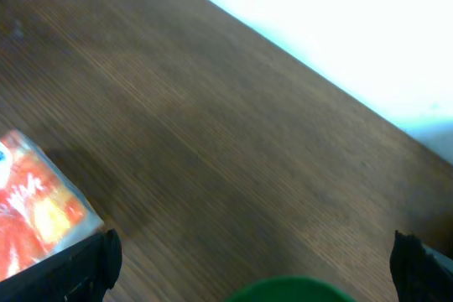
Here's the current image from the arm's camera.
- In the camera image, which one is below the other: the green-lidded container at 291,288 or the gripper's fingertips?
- the green-lidded container at 291,288
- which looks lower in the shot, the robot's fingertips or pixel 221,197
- the robot's fingertips
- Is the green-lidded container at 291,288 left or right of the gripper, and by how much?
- right by 0.014 metres
